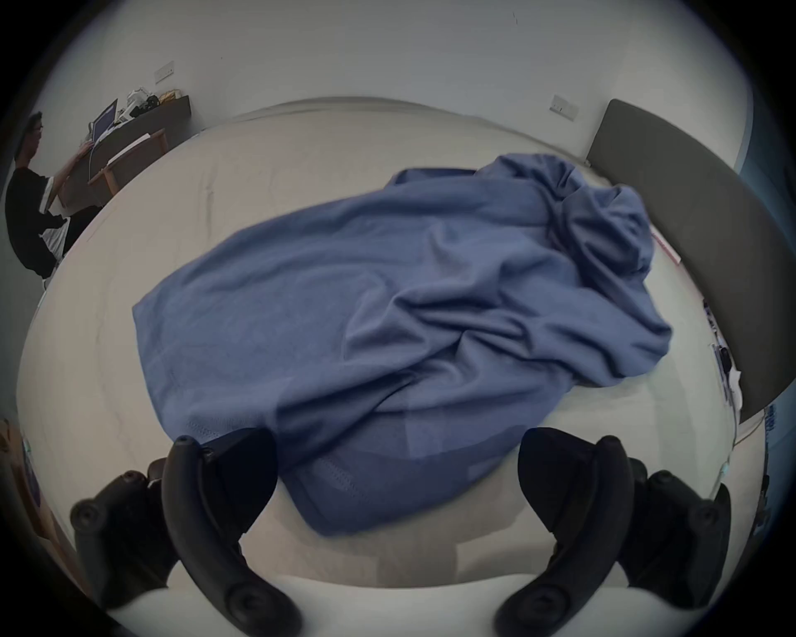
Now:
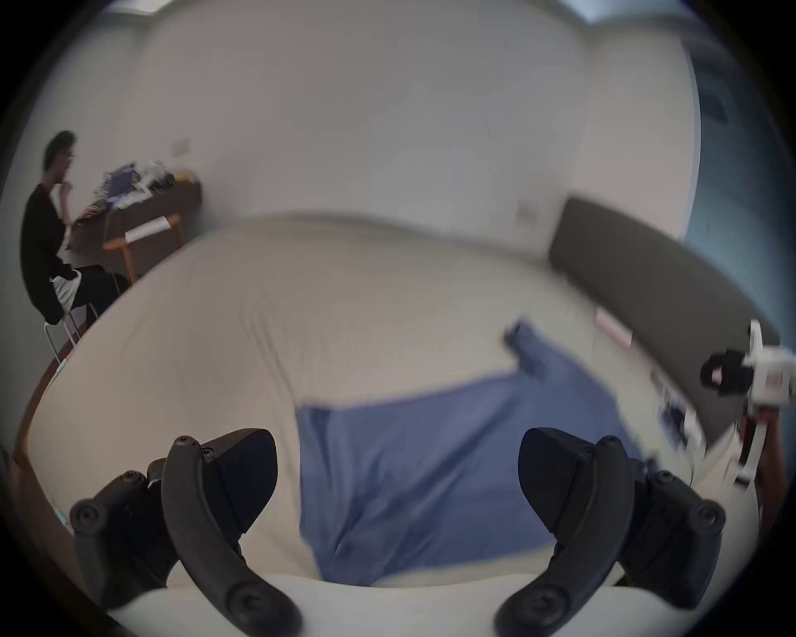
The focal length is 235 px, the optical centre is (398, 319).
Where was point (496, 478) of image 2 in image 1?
[539, 372]
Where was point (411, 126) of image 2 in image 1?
[419, 5]
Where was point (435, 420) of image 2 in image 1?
[424, 251]
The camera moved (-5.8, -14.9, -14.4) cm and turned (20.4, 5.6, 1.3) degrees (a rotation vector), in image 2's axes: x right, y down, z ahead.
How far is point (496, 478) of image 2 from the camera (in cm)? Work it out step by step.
Same point in image 1: (539, 372)
Lens distortion: too large to triangulate
Estimated depth ≈ 27.6 cm
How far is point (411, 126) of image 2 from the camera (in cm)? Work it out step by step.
Same point in image 1: (419, 5)
Lens distortion: too large to triangulate
Estimated depth ≈ 93.3 cm
